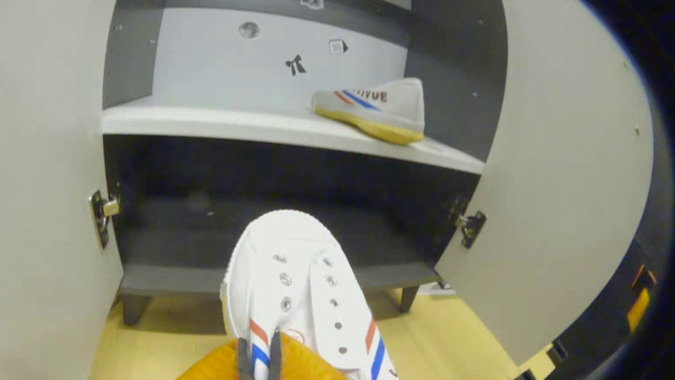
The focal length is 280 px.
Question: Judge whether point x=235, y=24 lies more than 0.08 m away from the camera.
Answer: yes

